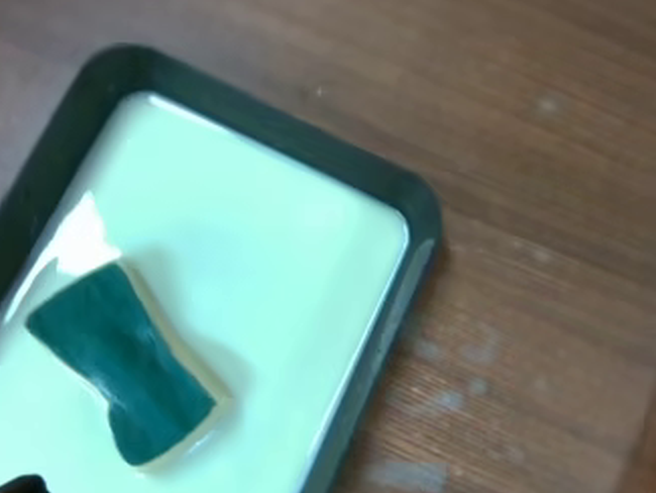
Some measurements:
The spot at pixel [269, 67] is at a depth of 37 cm.
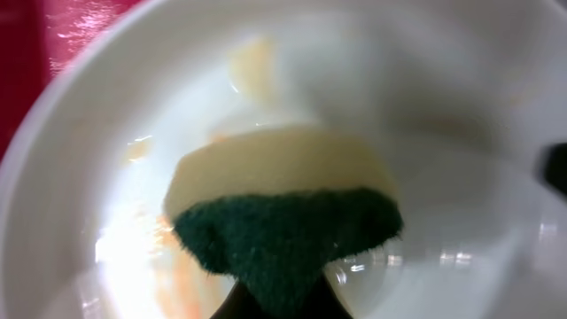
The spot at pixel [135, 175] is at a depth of 9 cm.
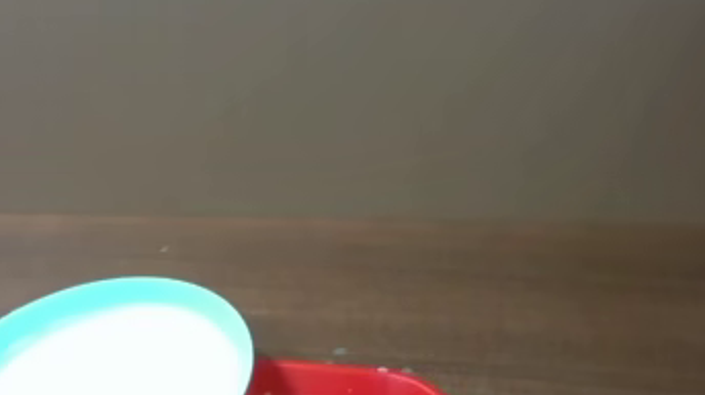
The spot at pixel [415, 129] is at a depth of 59 cm.
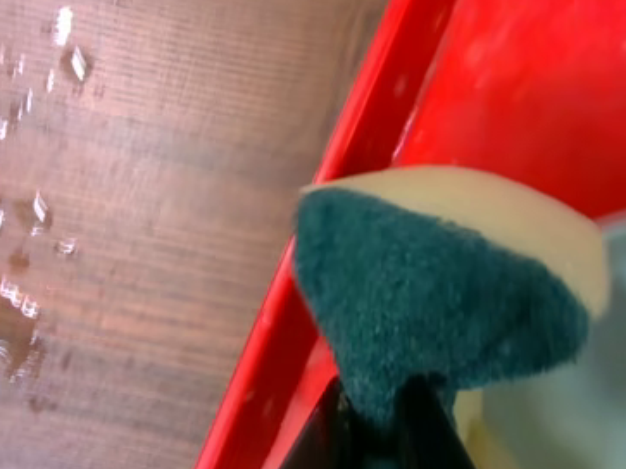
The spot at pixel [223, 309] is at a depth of 14 cm.
